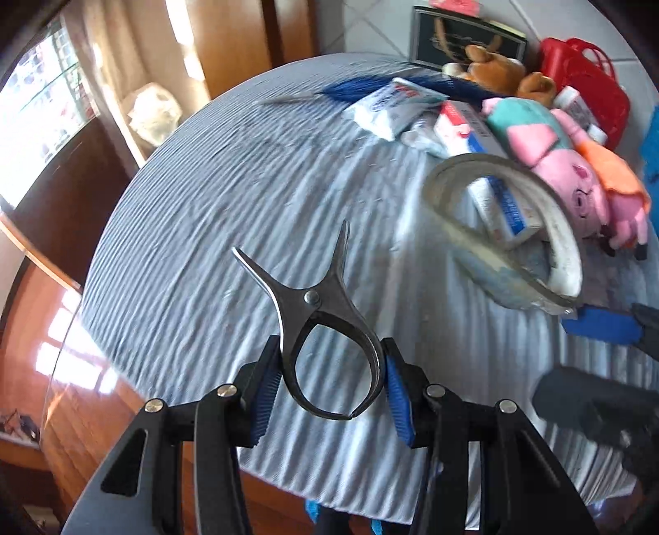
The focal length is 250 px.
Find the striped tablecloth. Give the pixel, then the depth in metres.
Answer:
(231,214), 0.184 metres

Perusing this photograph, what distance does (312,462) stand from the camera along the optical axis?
10.2cm

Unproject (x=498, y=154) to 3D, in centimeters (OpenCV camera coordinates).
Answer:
(13.2, -9.5, 14.6)

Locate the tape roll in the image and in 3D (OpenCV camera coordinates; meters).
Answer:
(506,234), at (0.124, -0.029, 0.142)

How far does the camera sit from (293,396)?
3.91 inches

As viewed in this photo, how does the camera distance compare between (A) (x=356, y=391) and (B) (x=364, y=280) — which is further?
(B) (x=364, y=280)

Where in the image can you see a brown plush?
(502,74)

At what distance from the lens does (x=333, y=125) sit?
0.246m

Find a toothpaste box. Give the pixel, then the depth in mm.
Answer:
(482,144), 149 mm

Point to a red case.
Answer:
(584, 78)

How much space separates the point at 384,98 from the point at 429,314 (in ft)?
0.735

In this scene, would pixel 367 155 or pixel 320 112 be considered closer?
pixel 367 155

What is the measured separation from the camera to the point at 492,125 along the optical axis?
7.24 inches

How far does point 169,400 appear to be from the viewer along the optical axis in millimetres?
117

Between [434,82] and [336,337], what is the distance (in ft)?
1.137

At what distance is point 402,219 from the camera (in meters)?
0.173

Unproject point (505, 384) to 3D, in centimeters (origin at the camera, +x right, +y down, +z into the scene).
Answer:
(10.4, 6.3, 11.0)

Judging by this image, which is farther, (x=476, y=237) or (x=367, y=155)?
(x=367, y=155)

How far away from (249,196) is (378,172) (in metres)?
0.111

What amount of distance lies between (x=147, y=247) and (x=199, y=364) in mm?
120

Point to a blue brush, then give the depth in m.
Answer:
(363, 84), 0.262 m

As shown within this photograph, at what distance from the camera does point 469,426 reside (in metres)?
0.062

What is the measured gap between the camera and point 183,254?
0.169 m
